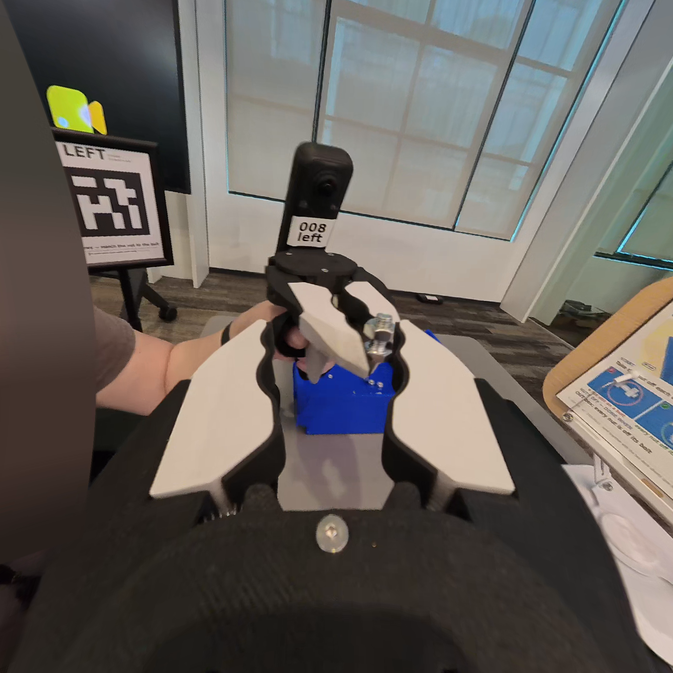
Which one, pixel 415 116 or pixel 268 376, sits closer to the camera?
pixel 268 376

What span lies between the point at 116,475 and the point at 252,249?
9.703ft

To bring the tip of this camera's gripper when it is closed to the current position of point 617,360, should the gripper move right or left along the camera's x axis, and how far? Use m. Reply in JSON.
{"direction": "right", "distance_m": 0.370}

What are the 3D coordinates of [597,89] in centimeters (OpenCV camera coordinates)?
(222.1, -209.6, 239.9)

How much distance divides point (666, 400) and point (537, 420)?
0.937 feet

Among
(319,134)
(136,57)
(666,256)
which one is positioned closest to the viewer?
(136,57)

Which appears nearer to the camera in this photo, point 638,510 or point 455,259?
point 638,510

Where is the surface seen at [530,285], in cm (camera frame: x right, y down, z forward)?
(208.6, -55.2, 303.6)

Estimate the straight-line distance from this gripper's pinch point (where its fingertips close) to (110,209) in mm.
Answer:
838

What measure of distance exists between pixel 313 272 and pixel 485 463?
183 mm

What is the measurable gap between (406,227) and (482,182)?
0.829m

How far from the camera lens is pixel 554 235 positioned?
110.38 inches

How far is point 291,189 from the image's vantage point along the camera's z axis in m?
0.219

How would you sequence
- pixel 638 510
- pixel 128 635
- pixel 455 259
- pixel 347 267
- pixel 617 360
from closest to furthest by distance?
pixel 128 635 < pixel 347 267 < pixel 617 360 < pixel 638 510 < pixel 455 259

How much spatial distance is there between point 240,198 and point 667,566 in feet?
9.713

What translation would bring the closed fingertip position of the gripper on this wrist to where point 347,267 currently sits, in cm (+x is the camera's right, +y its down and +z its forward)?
(1.1, -5.2, 9.6)

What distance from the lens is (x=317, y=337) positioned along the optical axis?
0.557 ft

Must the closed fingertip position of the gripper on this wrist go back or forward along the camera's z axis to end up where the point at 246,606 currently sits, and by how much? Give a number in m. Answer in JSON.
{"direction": "back", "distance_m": 0.103}

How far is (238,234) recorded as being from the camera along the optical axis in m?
2.692

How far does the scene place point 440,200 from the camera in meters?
2.804

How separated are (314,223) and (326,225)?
1.2 cm

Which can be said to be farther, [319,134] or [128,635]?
[319,134]

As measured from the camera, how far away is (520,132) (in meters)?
2.575

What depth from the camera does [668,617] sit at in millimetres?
320

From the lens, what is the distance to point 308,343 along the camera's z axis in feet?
0.662

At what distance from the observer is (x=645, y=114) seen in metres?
2.329

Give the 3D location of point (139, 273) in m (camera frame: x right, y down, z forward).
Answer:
(-0.996, -0.320, 1.429)
